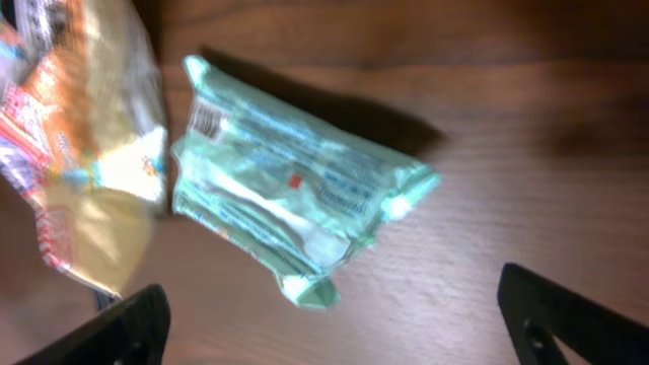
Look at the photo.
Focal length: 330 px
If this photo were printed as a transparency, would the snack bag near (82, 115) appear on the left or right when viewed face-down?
right

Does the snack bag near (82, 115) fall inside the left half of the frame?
yes

